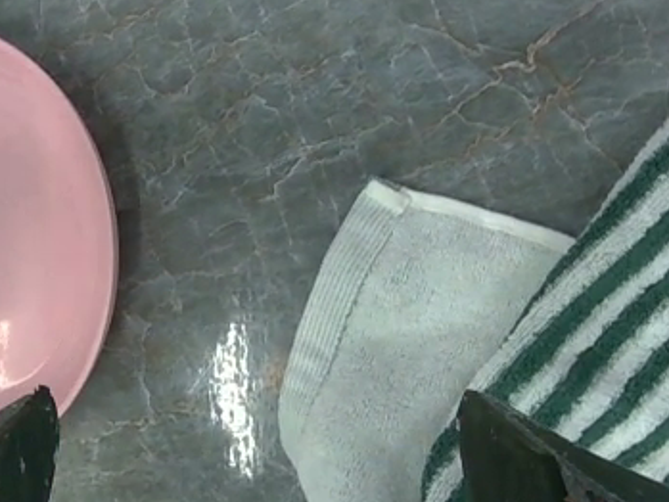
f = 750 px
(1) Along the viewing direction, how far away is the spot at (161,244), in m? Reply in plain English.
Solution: Its depth is about 0.319 meters.
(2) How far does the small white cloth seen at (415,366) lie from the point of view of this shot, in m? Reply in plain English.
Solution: Roughly 0.279 meters from the viewpoint.
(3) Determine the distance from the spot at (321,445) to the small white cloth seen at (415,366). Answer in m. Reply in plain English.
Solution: It's about 0.045 meters.
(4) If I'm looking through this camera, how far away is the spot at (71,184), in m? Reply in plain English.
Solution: It's about 0.322 meters away.
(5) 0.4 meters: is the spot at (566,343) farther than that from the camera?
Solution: no
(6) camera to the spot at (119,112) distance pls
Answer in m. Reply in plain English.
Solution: Maybe 0.324 meters.
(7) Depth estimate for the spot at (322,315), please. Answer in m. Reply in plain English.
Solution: 0.288 meters or so.
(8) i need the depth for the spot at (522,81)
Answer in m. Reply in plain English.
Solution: It's roughly 0.281 meters from the lens.
